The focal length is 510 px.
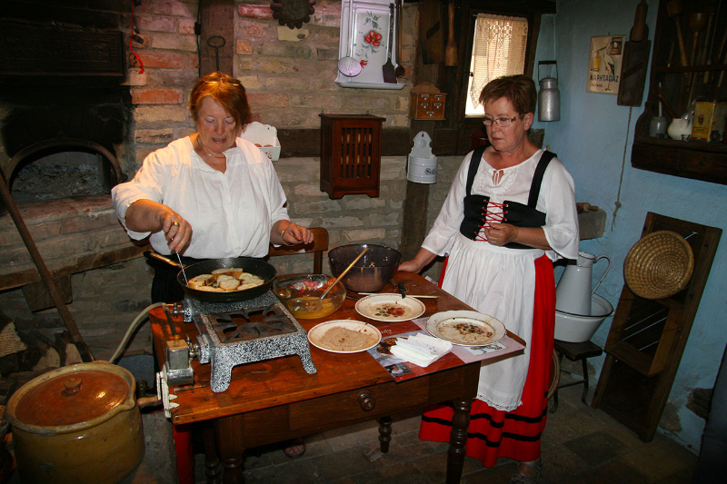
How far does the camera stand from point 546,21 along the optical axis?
3.85m

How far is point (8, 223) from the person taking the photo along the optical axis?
9.05 ft

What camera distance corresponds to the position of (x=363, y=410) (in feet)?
5.80

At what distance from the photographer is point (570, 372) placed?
3828 millimetres

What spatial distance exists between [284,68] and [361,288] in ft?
5.63

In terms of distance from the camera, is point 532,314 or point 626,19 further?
point 626,19

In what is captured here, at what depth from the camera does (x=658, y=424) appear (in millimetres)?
3170

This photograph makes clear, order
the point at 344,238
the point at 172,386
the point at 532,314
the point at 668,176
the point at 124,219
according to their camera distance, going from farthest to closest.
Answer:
the point at 344,238 → the point at 668,176 → the point at 532,314 → the point at 124,219 → the point at 172,386

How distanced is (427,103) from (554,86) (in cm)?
100

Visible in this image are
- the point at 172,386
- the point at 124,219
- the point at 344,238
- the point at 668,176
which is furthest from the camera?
the point at 344,238

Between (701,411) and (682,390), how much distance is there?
5.8 inches

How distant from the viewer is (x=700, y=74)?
9.43 feet

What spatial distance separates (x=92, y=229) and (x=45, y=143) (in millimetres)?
541

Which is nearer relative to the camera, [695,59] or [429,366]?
[429,366]

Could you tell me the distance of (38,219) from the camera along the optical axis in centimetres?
282

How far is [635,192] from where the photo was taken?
3.27 metres

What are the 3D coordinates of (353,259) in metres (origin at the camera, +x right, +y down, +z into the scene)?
(-0.05, 0.08, 2.41)

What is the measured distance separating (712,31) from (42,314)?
4245 mm

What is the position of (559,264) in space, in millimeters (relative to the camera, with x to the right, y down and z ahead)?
(1499, 174, 3875)

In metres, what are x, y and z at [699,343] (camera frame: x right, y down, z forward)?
(1.95, 0.59, 2.93)

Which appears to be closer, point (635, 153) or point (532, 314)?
point (532, 314)

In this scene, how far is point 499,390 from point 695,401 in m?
1.33

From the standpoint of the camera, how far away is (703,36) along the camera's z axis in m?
2.84
